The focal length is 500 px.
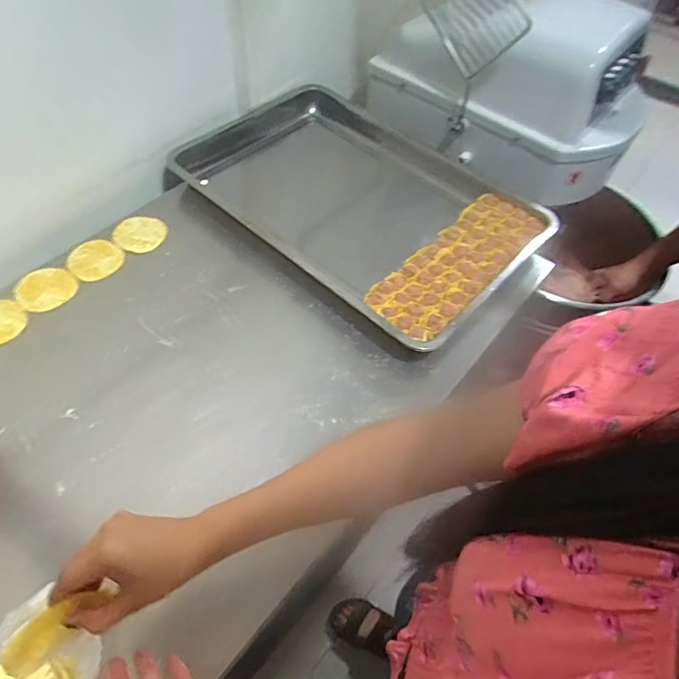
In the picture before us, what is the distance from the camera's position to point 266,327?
74.5cm

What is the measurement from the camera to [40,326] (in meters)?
0.72

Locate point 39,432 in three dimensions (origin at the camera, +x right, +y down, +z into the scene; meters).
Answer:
(-0.373, 0.116, 0.623)

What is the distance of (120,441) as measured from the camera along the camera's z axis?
62.7 centimetres

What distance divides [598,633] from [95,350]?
68.1 centimetres

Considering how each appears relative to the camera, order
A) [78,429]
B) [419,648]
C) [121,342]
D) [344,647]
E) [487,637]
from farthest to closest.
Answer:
[344,647] → [121,342] → [78,429] → [419,648] → [487,637]

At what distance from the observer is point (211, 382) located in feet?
2.26

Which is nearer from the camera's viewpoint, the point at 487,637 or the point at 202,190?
the point at 487,637

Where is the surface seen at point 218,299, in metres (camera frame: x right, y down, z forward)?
(-0.185, -0.061, 0.762)

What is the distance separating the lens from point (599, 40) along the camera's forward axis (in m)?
1.02

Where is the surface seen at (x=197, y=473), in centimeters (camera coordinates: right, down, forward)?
(-17.6, 16.6, 62.1)

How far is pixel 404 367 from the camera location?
709 mm

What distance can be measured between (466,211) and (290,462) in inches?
20.28

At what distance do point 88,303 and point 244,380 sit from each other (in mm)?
272

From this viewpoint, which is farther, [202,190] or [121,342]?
[202,190]

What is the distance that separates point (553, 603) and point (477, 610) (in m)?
0.05

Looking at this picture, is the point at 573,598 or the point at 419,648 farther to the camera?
the point at 419,648

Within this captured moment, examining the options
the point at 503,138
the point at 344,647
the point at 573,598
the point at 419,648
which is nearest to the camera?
the point at 573,598

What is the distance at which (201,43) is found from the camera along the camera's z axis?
844 mm

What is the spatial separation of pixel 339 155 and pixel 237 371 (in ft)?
1.76

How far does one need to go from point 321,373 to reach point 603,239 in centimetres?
92.4

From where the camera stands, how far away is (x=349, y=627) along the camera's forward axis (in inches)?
46.54

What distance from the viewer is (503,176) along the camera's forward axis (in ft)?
3.23
